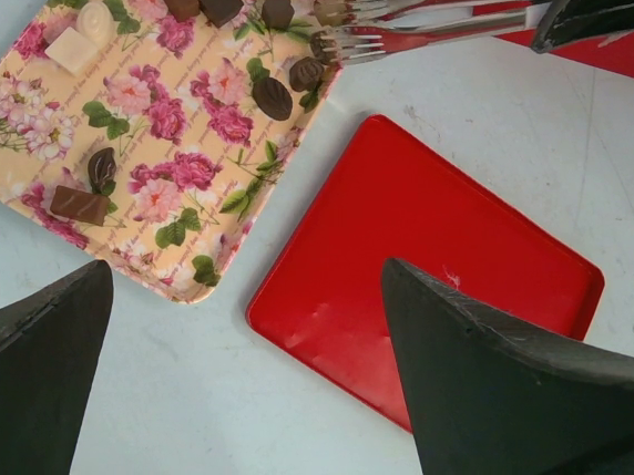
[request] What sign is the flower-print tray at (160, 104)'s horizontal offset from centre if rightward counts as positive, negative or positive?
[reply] negative
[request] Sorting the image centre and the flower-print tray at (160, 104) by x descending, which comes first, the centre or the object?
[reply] the centre
